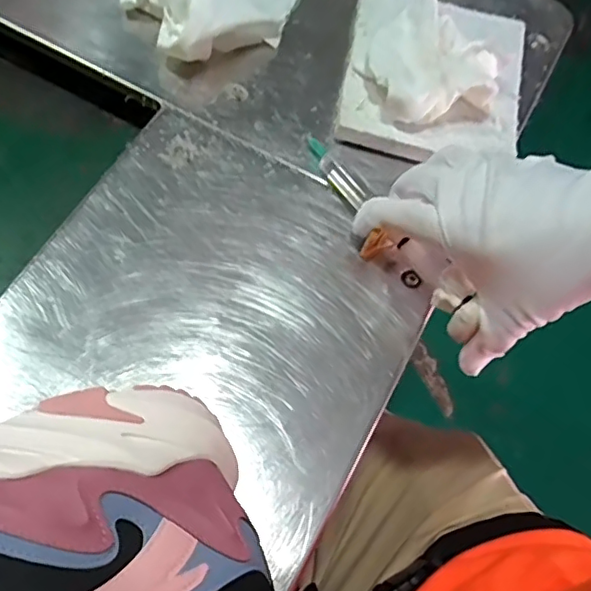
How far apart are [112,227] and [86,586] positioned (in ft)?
0.829

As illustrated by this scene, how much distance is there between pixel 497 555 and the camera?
389mm

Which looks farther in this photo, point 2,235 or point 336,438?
point 2,235

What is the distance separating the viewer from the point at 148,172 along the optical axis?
1.318 feet

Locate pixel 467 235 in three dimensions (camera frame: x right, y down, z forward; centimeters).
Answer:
(9.5, -3.1, 33.6)

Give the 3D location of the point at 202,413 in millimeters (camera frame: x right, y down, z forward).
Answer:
(-44, 55, 261)

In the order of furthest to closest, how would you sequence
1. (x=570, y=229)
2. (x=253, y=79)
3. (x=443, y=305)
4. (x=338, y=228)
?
(x=253, y=79) → (x=338, y=228) → (x=443, y=305) → (x=570, y=229)

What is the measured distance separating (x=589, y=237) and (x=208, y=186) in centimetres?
23.3

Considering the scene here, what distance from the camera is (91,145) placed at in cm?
44.6

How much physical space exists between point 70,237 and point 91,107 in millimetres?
152

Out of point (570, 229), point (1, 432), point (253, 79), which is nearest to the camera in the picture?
point (1, 432)

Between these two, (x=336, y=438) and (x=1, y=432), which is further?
(x=336, y=438)

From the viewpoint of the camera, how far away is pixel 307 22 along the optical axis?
49.6 centimetres

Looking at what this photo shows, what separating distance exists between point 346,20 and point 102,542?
44.6 centimetres

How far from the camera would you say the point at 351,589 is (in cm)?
43.6

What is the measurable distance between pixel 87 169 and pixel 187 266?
0.130 metres

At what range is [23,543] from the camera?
0.557 ft

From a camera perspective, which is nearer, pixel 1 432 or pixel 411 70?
pixel 1 432

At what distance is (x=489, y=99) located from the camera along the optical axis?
0.444m

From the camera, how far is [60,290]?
0.348 metres

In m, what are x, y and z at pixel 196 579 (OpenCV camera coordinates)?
(-0.035, 0.102, 0.192)

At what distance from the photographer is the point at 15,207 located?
0.407 metres

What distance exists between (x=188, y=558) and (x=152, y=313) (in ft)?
0.605
